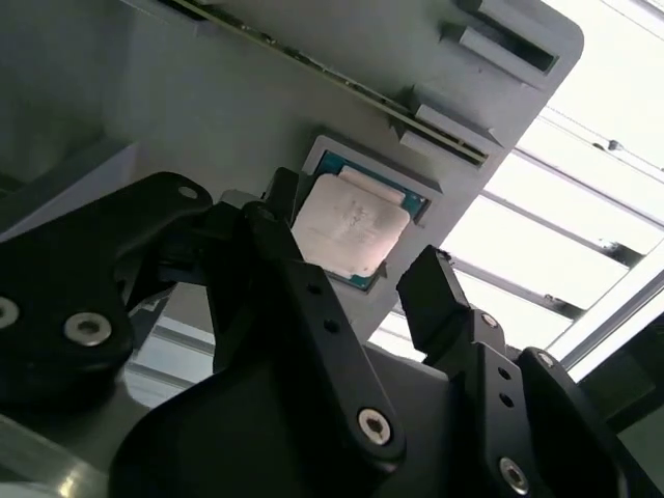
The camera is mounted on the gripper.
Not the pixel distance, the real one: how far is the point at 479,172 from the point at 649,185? 8.1 centimeters
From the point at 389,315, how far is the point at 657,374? 137.2 centimeters
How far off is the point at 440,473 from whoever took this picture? 6.8 centimeters
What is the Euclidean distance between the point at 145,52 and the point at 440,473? 16.7 centimeters
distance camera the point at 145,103 16.5 centimeters
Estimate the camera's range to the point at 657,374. 118.6 centimeters
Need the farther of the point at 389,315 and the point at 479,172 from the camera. The point at 389,315
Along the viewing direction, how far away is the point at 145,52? 15.5 centimeters
